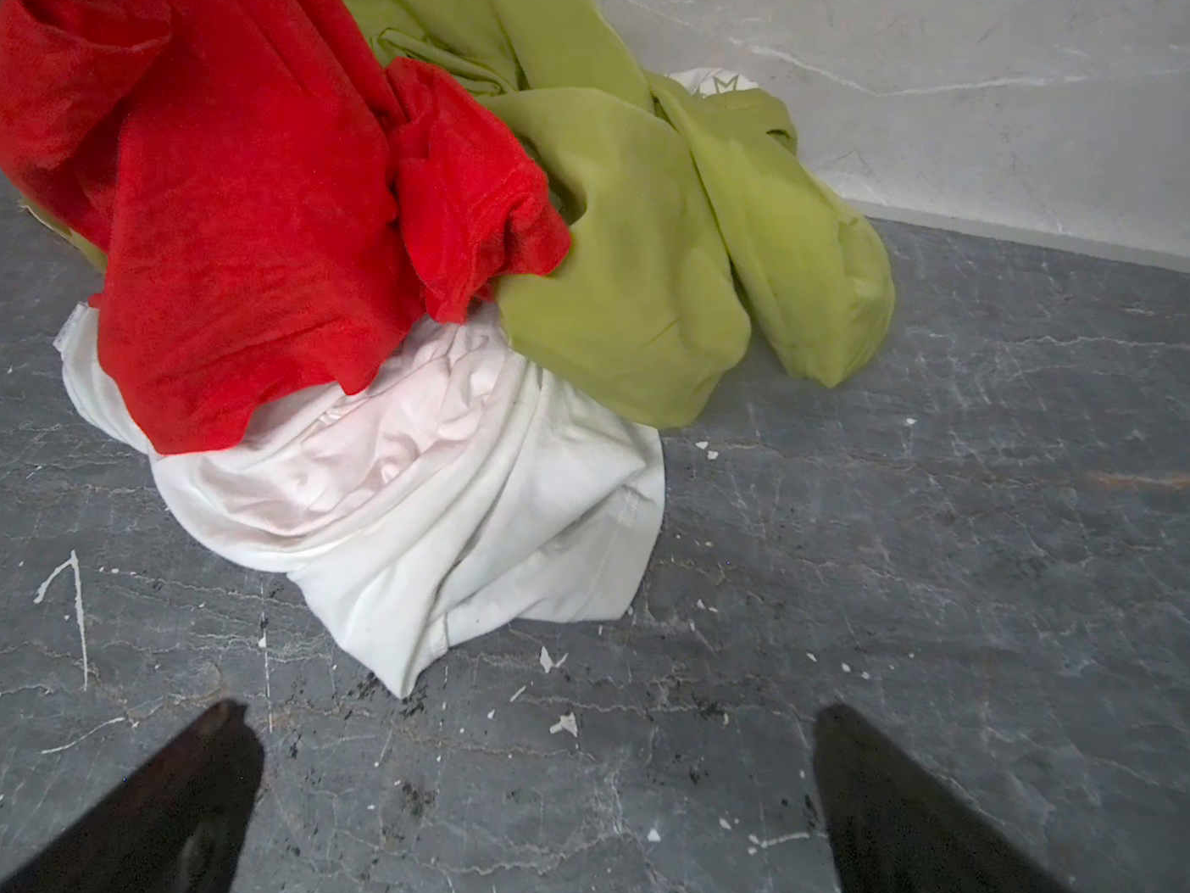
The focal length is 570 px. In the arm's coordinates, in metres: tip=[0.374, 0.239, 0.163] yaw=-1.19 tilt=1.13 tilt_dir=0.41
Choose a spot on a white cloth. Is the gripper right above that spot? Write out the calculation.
White cloth: at (442, 492)
Going straight down, the gripper lands at: (549, 807)
Offset right in the picture: about -0.042 m
Offset up in the picture: about 0.101 m
Picture right, in the arm's axes = (cos(yaw), sin(yaw)) = (cos(-1.19), sin(-1.19)) = (0.372, -0.928)
Picture up, in the arm's axes = (-sin(yaw), cos(yaw)) = (0.928, 0.372)
Move = offset right * picture right + offset up * picture up = -0.042 * (0.372, -0.928) + 0.101 * (0.928, 0.372) = (0.078, 0.077) m
Goal = tip + move = (0.374, 0.239) + (0.078, 0.077) = (0.452, 0.316) m
Distance to move = sqrt(0.078^2 + 0.077^2) = 0.110 m
Lined up (within 0.02 m)? 0.110 >= 0.02, so no
